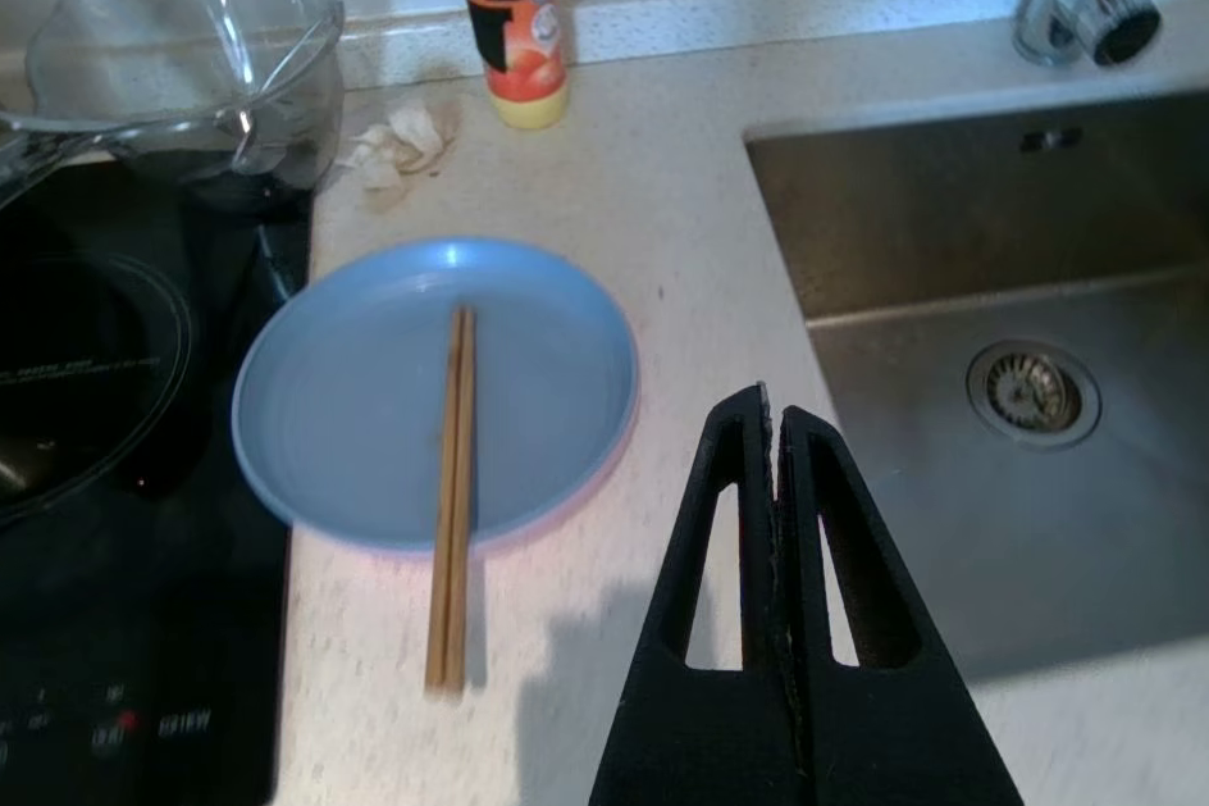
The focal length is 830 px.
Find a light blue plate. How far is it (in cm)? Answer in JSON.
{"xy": [374, 396], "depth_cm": 45.0}
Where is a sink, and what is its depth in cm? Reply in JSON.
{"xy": [1145, 409], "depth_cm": 71.9}
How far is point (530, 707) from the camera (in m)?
0.373
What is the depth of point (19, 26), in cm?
53.4
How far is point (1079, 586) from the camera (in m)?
0.639
